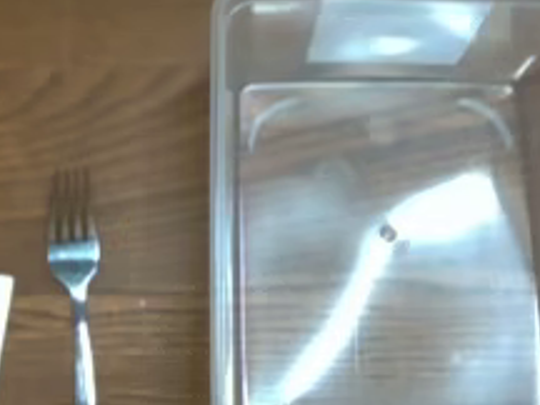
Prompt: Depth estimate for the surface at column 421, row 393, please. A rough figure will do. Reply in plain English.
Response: Somewhere near 415 millimetres.

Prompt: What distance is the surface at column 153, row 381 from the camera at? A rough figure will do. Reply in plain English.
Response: Roughly 410 millimetres from the viewpoint.

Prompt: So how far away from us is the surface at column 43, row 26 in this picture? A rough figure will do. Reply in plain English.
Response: Its depth is about 454 millimetres.

